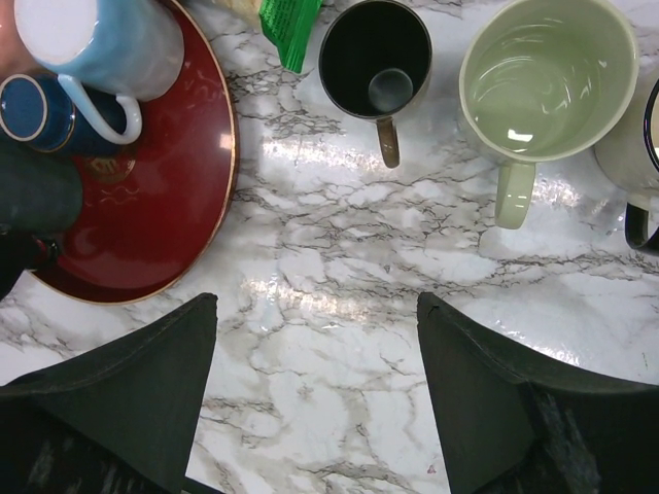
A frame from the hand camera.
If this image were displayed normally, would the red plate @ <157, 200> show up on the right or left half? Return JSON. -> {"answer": "left"}
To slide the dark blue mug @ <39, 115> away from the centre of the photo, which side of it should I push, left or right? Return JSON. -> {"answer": "right"}
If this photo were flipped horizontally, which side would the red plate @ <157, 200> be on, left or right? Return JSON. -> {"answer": "right"}
